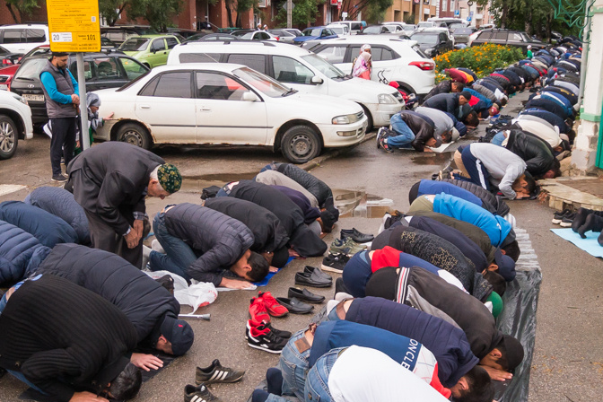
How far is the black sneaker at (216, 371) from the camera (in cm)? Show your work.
Edges: (194, 375), (244, 371)
Real size across the line of sight ≈ 33.5 cm
Apparent size = √((244 − 194)² + (375 − 371)²) = 50 px
Focal length ≈ 770 px
Distance = focal length × real size / apparent size = 770 × 33.5 / 50 = 515.9 cm
